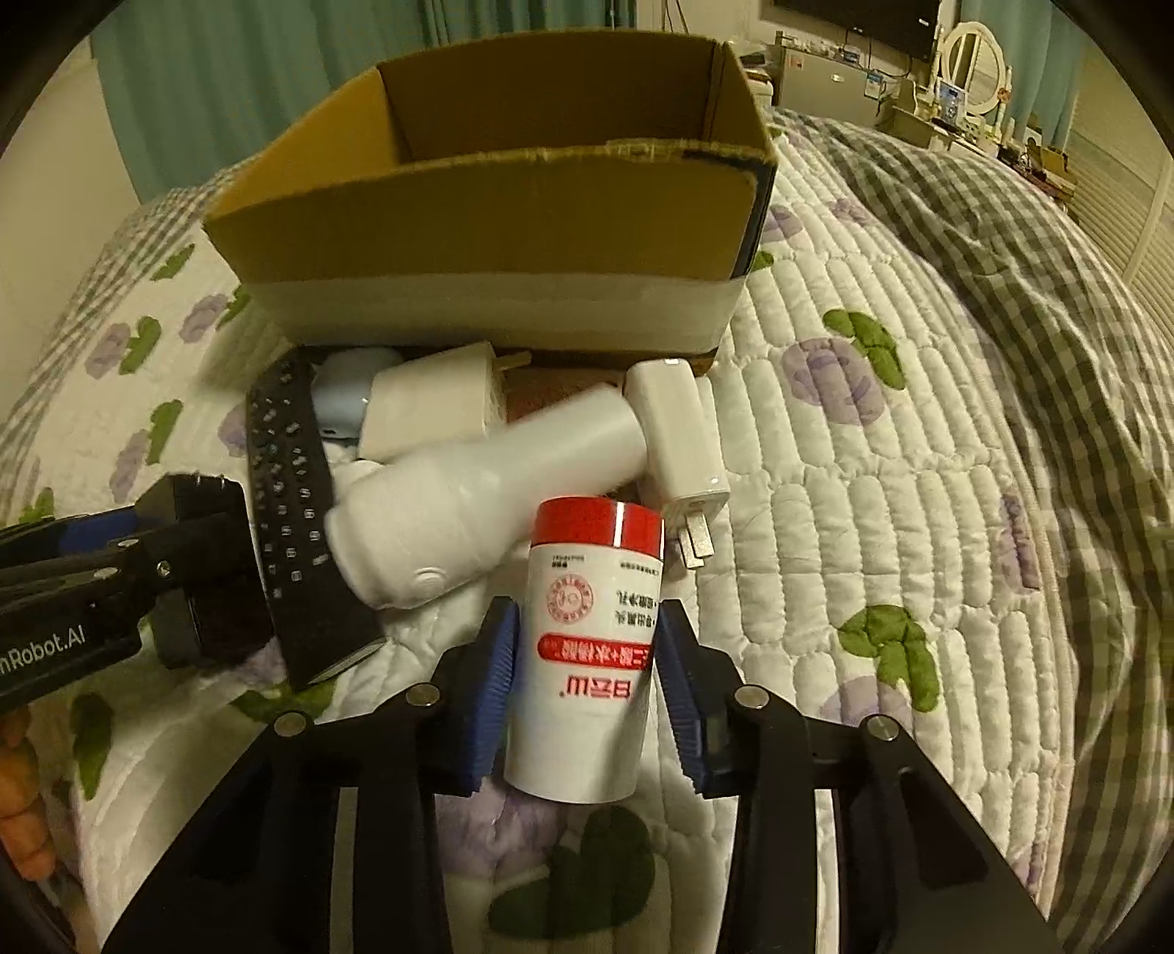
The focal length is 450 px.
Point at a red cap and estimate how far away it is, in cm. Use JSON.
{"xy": [597, 524], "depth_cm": 9.8}
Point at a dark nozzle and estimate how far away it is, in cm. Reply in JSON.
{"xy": [296, 526], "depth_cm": 13.1}
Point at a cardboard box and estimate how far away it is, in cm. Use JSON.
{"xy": [507, 213], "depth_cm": 11.1}
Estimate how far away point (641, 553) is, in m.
0.100
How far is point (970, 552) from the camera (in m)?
0.122
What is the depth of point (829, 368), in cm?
16.9
